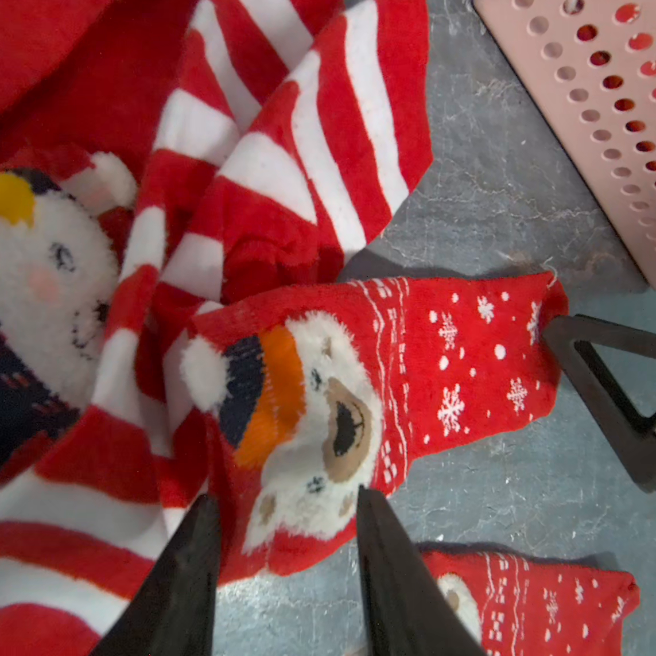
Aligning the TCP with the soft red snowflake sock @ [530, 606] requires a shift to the right.
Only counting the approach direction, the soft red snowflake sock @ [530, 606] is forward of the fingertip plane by 6 centimeters.
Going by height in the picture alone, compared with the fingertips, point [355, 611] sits lower.
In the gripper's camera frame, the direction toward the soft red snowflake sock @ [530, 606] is down.
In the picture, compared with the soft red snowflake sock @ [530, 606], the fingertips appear higher.
